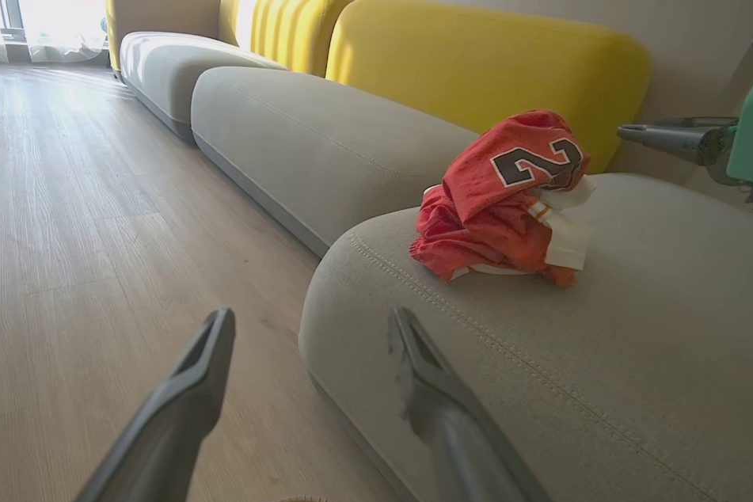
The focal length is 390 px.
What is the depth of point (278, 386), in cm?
71.1
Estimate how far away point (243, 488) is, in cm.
55.0
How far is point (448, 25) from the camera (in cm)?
125.3
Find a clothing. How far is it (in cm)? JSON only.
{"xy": [495, 228], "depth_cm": 38.8}
